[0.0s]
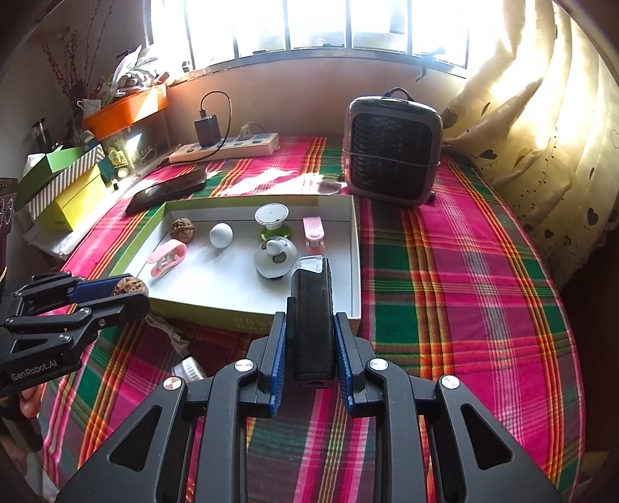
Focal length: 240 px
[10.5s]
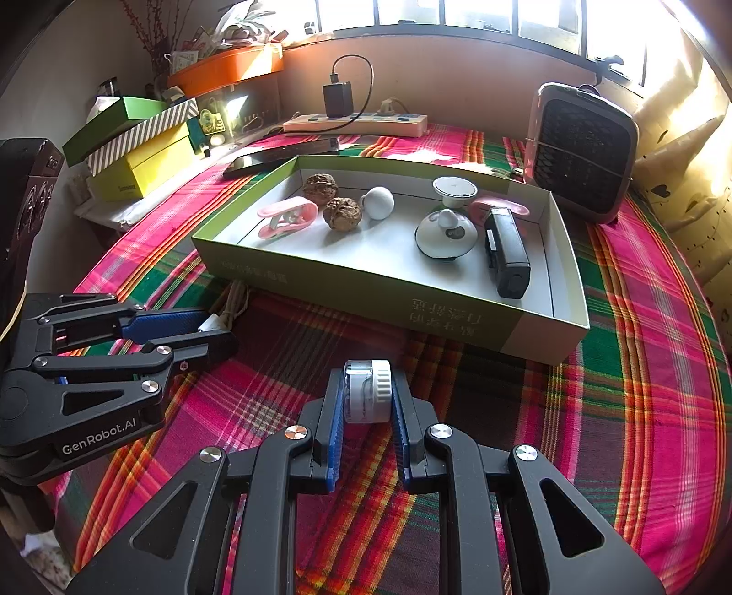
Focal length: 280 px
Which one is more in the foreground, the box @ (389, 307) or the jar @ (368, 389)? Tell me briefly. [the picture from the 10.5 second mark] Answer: The jar is closest.
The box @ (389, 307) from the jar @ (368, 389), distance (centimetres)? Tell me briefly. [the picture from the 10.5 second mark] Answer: Close to 4.7 cm.
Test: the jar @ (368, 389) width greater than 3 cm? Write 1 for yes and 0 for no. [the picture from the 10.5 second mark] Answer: 0
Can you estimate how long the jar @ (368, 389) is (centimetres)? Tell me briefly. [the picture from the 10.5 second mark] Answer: My estimate is 2.6 cm.
